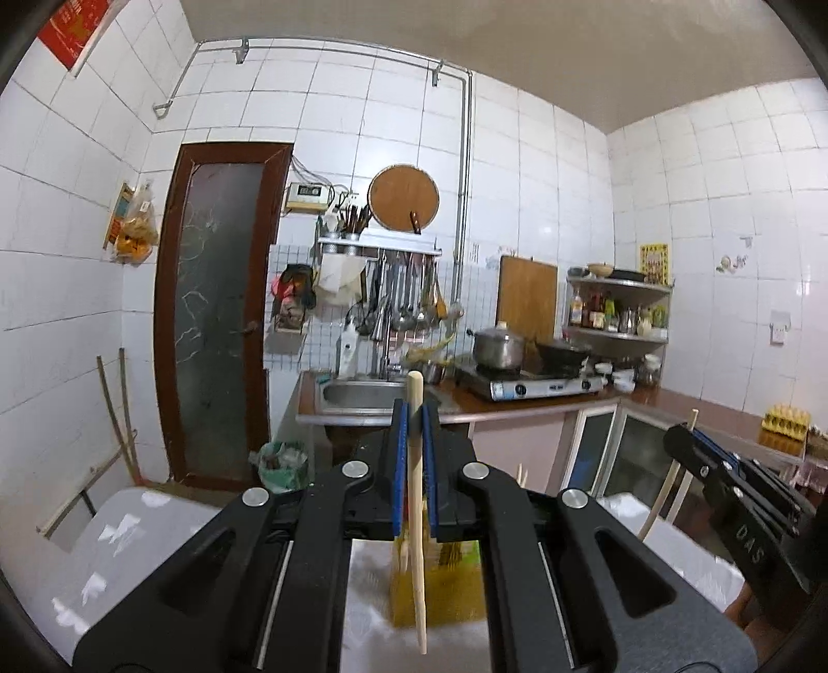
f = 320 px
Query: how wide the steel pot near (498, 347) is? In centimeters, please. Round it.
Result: 23
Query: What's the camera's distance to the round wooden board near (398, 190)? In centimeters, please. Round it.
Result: 150
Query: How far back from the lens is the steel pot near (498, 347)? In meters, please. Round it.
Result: 1.34
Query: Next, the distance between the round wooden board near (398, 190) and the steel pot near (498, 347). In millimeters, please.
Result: 906
